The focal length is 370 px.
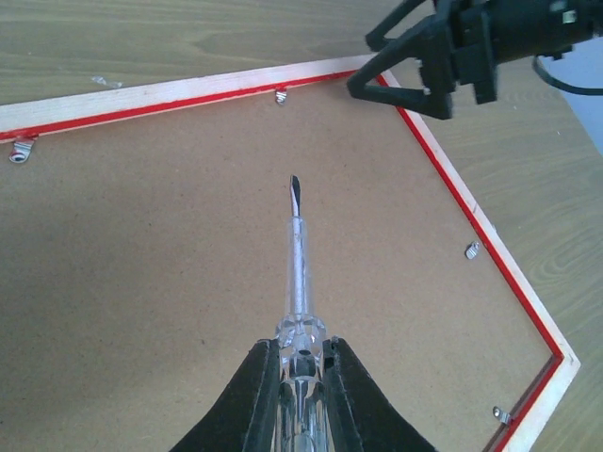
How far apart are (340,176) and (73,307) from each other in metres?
0.20

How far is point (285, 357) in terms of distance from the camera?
84 millimetres

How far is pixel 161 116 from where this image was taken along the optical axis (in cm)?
23.8

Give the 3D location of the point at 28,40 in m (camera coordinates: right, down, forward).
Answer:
(-0.170, -0.119, 0.230)

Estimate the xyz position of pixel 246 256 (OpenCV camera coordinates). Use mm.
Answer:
(-33, 16, 228)

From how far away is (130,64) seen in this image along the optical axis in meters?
0.25

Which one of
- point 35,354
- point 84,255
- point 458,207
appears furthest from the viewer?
point 458,207

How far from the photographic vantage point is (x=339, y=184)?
0.928 feet

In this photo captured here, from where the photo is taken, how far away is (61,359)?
0.17m

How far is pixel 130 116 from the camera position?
0.23 m

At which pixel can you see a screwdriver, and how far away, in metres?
(297, 273), 0.103 metres

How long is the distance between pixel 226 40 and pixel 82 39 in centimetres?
10.6

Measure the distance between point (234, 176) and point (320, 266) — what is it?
0.273ft

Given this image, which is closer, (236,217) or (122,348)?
(122,348)

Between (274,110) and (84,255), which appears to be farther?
(274,110)

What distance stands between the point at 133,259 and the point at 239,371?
0.15m

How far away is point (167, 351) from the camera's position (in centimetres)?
18.9

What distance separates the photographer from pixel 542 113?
1.674 ft
